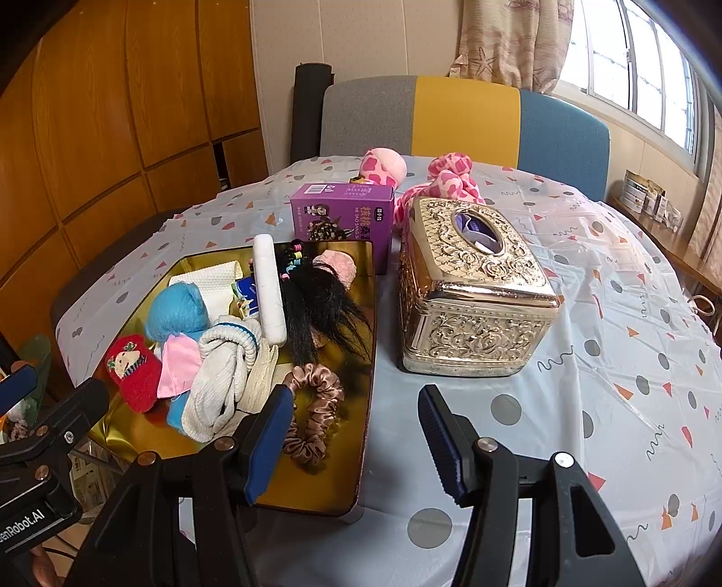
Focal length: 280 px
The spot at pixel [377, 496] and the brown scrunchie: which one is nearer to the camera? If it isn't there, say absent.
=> the spot at pixel [377, 496]
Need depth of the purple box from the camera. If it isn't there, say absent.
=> around 0.303 m
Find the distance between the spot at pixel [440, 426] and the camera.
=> around 0.086 m
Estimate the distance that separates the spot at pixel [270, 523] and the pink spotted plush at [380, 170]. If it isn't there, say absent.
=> around 0.434 m
